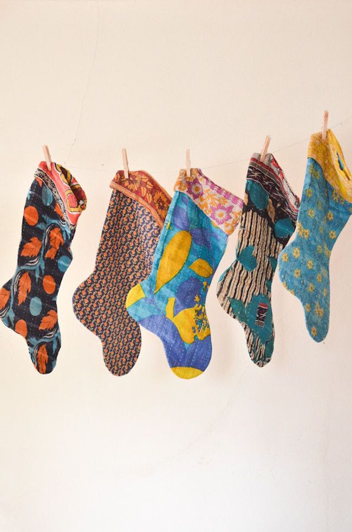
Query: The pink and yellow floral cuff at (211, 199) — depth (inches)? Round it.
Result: Maybe 72 inches.
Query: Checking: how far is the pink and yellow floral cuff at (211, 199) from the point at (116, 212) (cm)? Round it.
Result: 22 centimeters or so.
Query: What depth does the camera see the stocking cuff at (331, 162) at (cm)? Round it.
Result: Around 176 centimeters.
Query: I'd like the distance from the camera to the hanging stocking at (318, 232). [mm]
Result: 1708 millimeters.
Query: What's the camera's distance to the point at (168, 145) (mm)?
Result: Roughly 2046 millimeters.
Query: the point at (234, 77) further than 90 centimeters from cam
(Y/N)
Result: Y
